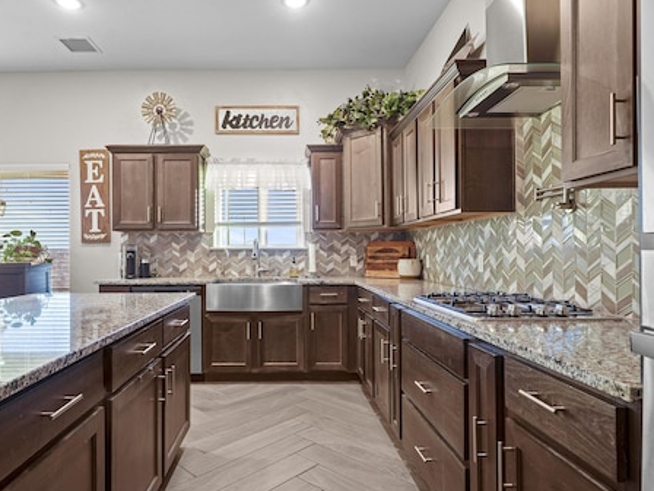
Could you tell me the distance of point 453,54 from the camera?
11.0 feet

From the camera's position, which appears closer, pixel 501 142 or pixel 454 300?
pixel 454 300

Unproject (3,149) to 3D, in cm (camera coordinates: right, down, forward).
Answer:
(-339, -100, 474)

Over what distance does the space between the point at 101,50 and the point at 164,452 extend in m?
3.76

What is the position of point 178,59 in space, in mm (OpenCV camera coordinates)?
(-1454, -1820, 4570)

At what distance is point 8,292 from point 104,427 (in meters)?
3.53

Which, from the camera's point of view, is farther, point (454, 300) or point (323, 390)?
point (323, 390)

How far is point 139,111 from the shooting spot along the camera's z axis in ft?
15.8

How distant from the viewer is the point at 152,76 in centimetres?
484

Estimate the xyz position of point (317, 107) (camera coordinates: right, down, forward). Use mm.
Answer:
(-109, -1431, 4977)

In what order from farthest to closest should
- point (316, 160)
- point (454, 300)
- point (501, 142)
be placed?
point (316, 160), point (501, 142), point (454, 300)

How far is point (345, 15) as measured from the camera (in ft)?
12.6

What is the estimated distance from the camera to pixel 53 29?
386 cm

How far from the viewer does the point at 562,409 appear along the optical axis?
3.82ft

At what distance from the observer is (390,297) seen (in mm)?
2835

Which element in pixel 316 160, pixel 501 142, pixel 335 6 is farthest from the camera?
pixel 316 160

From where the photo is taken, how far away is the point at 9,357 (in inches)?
41.4

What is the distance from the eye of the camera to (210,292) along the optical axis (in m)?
4.13

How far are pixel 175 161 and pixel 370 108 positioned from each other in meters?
1.87

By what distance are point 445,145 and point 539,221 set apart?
665 millimetres

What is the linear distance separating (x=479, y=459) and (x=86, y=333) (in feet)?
4.31

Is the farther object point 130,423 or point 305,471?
point 305,471

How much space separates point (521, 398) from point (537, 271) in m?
1.31
